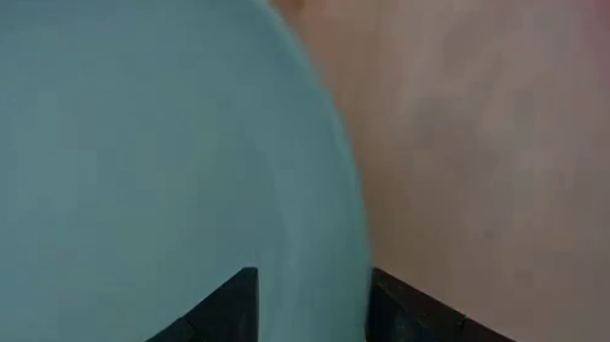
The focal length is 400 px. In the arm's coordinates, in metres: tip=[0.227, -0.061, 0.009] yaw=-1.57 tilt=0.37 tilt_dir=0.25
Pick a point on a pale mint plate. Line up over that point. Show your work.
Pale mint plate: pixel (102, 177)
Where the gripper would land: (315, 277)
Error right in the picture ≈ -0.075 m
Error up in the picture ≈ 0.034 m
Picture right, in the arm's axes = (cos(yaw), sin(yaw)) = (cos(-1.57), sin(-1.57)) = (0.001, -1.000)
Picture up, in the arm's axes = (-sin(yaw), cos(yaw)) = (1.000, 0.001)
Move = error right × picture right + error up × picture up = -0.075 × (0.001, -1.000) + 0.034 × (1.000, 0.001) = (0.034, 0.075) m
Target = tip + move = (0.227, -0.061) + (0.034, 0.075) = (0.261, 0.014) m
Length of the move = √(0.034² + 0.075²) = 0.082 m
Lined up already (within 0.02 m)? 0.082 ≥ 0.02, so no
